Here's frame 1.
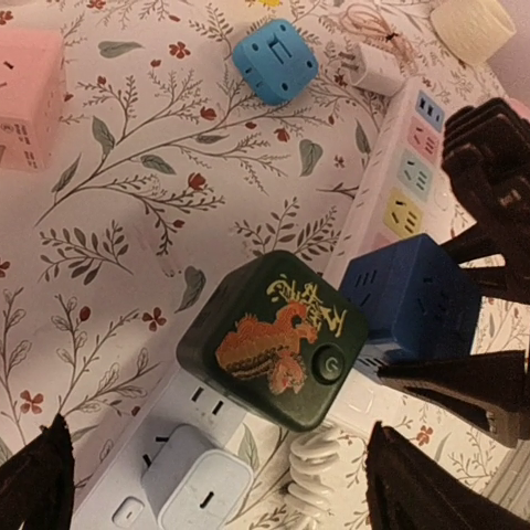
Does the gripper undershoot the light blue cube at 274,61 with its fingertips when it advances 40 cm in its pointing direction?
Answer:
nope
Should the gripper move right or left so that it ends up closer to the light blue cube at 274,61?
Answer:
right
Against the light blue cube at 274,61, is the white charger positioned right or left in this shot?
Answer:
left
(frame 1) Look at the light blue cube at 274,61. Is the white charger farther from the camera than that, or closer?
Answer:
closer
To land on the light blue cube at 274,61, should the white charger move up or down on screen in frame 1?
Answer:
up
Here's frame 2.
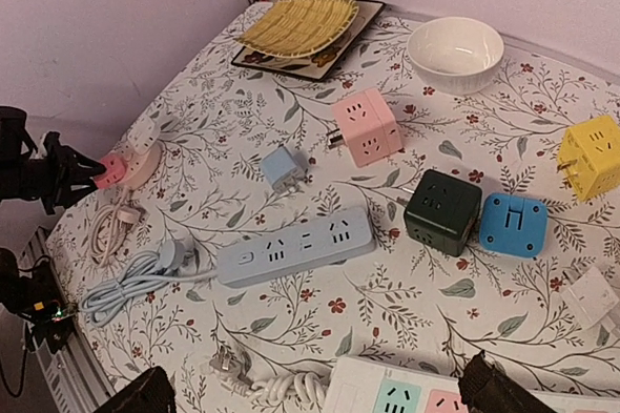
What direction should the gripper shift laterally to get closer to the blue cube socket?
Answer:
right
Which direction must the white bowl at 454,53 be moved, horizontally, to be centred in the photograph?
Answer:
left
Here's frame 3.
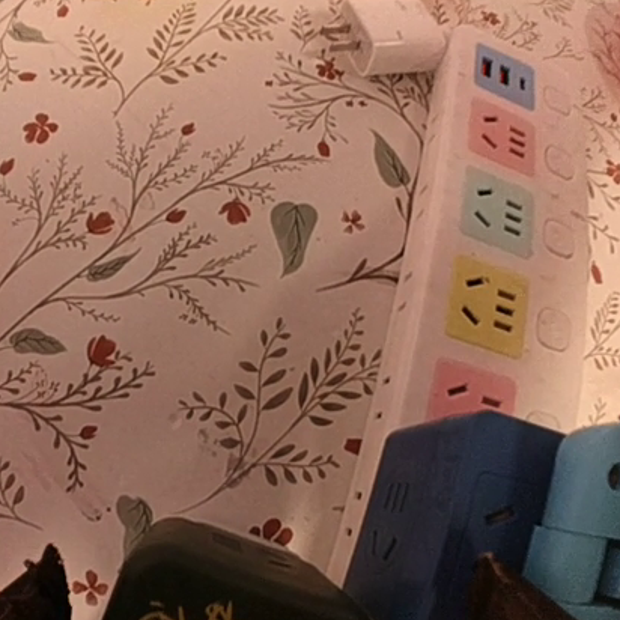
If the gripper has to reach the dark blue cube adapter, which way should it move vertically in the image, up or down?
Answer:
up
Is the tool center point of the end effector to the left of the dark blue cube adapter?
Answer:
yep
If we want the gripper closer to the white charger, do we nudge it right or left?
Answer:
right
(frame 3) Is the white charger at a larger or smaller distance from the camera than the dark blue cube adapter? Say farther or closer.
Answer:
farther
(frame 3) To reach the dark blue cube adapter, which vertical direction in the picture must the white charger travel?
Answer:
down
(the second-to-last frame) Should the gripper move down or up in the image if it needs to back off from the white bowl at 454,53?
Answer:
down
